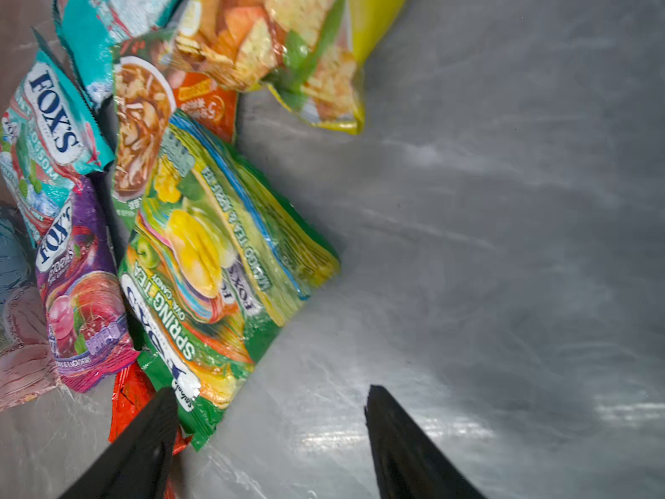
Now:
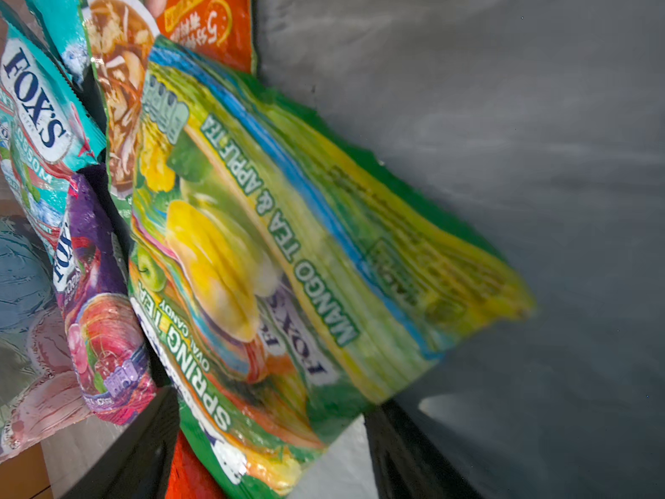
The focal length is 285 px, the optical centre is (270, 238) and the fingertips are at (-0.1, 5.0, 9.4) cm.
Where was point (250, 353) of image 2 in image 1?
[213, 304]
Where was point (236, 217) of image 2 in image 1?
[216, 223]
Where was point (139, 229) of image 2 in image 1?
[144, 224]
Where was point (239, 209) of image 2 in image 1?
[218, 218]
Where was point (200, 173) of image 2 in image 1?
[198, 196]
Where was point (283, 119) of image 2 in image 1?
[246, 175]
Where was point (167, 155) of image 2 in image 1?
[177, 182]
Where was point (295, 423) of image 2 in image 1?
[236, 343]
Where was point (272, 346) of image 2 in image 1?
[227, 298]
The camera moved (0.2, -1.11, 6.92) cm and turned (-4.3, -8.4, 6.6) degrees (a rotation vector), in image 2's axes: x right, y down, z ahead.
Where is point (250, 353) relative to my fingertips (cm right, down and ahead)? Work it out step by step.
Match in image 1: (213, 304)
Lens distortion: small
Corrected for the turn = (213, 304) rotated by (4.3, 8.4, -6.6) degrees = (262, 284)
Shift in y = 284 - 353 = -69 px
Pixels from centre = 284 - 238 = 46 px
Depth = (focal length * move down - pixels from centre * move ahead) / shift = (285 * (-1.11) - 46 * 6.92) / (-69) = (-316.35 - 318.32) / (-69) = -634.67 / (-69) = 9.2 cm
Right of the camera ≈ -0.6 cm
Down from the camera ≈ 3.5 cm
Offset = (right, down, depth) - fingertips = (-0.6, 3.5, 9.2) - (-0.1, 5.0, 9.4) = (-0.5, -1.5, -0.2) cm
Would closing now pinch that exact spot? maybe
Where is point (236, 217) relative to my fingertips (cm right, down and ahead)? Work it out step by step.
Match in image 1: (216, 223)
Lens distortion: small
Corrected for the turn = (216, 223) rotated by (4.3, 8.4, -6.6) degrees = (256, 206)
Shift in x = 256 - 236 = 20 px
Pixels from centre = 256 - 270 = -14 px
Depth = (focal length * move right - pixels from centre * move ahead) / shift = (285 * 0.2 - (-14) * 6.92) / 20 = (57 - (-96.88)) / 20 = 153.88 / 20 = 7.7 cm
Right of the camera = (x - centre x) * depth / focal length = (236 - 270) * 7.7 / 285 = -0.9 cm
Down from the camera = (y - centre y) * depth / focal length = (217 - 238) * 7.7 / 285 = -0.6 cm
Offset = (right, down, depth) - fingertips = (-0.9, -0.6, 7.7) - (-0.1, 5.0, 9.4) = (-0.8, -5.6, -1.7) cm
Would closing now pinch that exact spot? no
